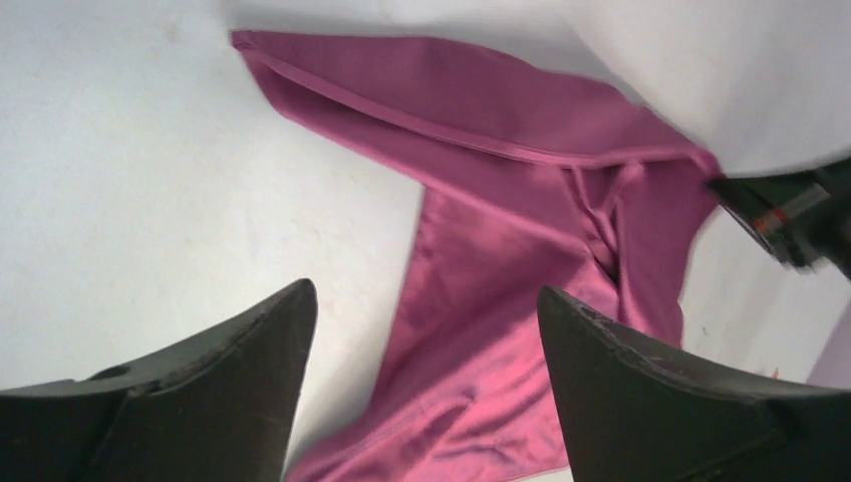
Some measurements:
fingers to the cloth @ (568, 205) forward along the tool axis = 14.5 centimeters
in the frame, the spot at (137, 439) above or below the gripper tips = Below
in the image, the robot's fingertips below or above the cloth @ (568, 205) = Below
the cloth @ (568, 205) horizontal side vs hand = Right
